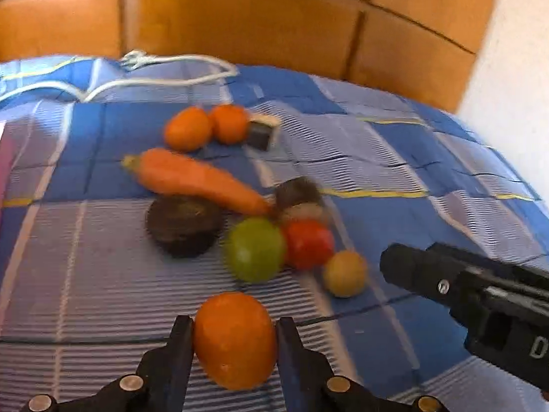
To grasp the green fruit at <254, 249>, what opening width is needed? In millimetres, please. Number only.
32
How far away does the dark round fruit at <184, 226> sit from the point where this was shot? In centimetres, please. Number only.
16.2
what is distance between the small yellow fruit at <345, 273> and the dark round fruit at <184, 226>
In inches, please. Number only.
3.5
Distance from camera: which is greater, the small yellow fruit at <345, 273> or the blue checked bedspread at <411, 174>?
blue checked bedspread
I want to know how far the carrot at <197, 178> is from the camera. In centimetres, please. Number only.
18.7
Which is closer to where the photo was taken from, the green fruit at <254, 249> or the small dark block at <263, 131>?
green fruit
